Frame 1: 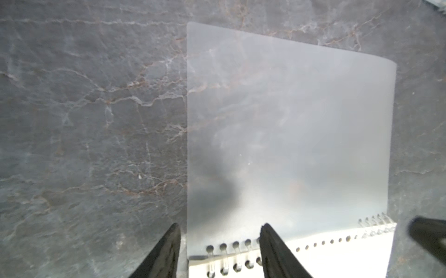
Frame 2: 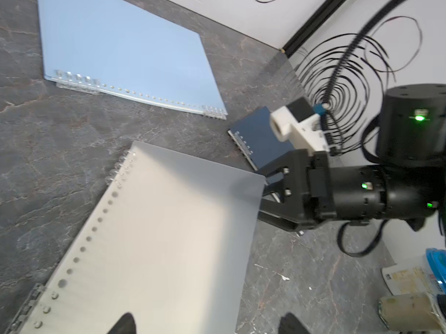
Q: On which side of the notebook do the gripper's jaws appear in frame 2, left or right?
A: right
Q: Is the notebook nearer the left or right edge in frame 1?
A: right
